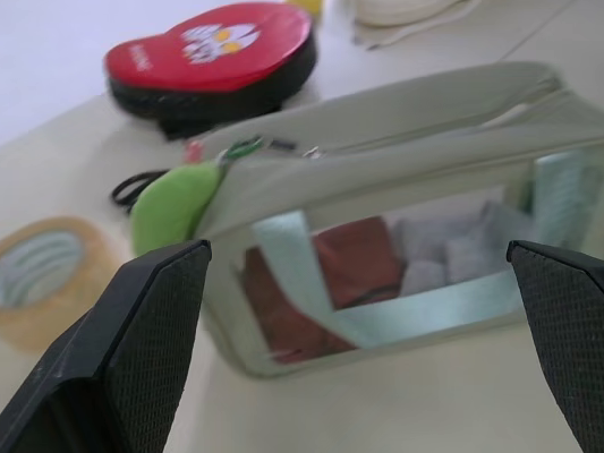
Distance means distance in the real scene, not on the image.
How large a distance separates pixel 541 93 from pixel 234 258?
0.592 feet

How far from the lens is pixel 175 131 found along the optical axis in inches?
19.41

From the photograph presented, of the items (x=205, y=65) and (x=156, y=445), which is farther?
(x=205, y=65)

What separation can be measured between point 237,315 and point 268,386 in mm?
73

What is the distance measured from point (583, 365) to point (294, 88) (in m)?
0.454

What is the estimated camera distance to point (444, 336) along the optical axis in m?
0.296

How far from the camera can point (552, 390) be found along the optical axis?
8.4 centimetres

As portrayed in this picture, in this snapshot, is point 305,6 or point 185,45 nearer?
point 185,45

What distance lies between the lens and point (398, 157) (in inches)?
8.15

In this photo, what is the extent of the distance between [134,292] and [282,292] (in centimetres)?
16.9

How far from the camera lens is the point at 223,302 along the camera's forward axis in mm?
242

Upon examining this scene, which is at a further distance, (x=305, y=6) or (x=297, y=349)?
(x=305, y=6)

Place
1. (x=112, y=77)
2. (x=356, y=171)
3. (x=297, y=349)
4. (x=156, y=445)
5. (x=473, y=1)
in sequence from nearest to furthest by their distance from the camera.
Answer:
1. (x=156, y=445)
2. (x=356, y=171)
3. (x=297, y=349)
4. (x=112, y=77)
5. (x=473, y=1)

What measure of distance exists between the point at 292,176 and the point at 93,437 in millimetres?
161

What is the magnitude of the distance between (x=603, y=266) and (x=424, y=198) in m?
0.136

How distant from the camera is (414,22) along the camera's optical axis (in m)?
0.589

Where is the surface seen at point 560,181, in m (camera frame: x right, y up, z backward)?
(0.128, 0.022, -0.217)

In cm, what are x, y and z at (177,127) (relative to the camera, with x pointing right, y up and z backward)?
(-13.5, 10.8, -49.0)

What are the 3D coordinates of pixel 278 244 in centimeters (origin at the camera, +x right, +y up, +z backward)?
(-1.1, -0.8, -21.3)

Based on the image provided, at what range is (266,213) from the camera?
0.203 meters

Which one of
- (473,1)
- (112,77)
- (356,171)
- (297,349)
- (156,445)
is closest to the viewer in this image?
(156,445)

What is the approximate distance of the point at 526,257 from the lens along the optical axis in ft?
0.315

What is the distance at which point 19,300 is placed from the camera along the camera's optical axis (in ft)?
1.120
